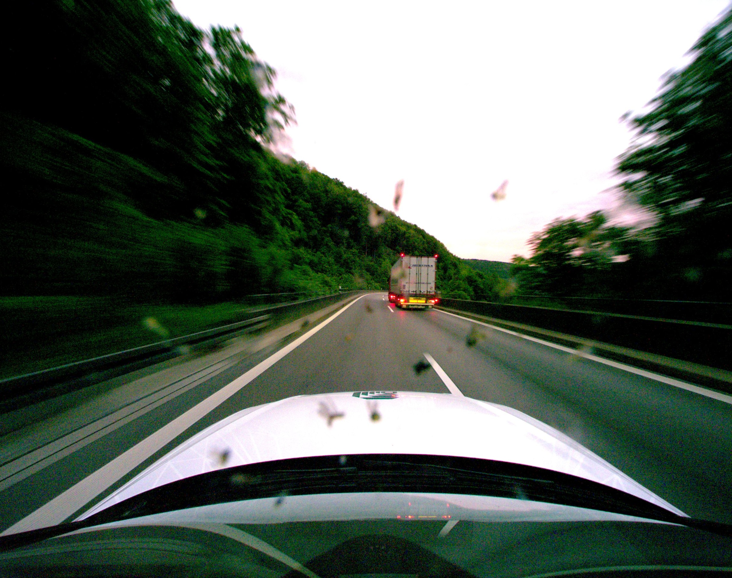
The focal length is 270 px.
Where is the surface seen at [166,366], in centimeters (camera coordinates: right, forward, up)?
(-379, 508, -145)

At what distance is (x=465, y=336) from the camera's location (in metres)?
8.81

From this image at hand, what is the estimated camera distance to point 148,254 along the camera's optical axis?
8547 millimetres

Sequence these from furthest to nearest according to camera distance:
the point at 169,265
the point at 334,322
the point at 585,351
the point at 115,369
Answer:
the point at 334,322 → the point at 169,265 → the point at 585,351 → the point at 115,369

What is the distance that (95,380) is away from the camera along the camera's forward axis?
3190 millimetres

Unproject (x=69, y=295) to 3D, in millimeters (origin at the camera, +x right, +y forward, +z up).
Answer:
(-6888, 6255, -172)

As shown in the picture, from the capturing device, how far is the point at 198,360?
18.3ft

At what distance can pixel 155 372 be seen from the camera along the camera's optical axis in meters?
4.79

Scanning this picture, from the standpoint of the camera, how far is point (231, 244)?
1357 centimetres

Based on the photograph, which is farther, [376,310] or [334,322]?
[376,310]

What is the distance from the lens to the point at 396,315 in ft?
50.9

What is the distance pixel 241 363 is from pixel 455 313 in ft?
45.8

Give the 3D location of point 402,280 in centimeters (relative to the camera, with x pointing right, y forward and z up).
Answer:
(209, 1844, 43)

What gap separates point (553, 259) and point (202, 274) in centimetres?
3226

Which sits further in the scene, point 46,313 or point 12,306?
point 46,313

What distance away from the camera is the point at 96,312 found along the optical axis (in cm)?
614

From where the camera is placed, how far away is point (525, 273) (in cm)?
2989

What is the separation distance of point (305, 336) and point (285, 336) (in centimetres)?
100

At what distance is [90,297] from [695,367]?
12127 millimetres

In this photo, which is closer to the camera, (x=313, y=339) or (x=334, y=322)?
(x=313, y=339)

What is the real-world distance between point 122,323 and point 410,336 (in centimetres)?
764

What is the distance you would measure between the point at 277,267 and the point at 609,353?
631 inches

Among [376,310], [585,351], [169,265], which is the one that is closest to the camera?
[585,351]
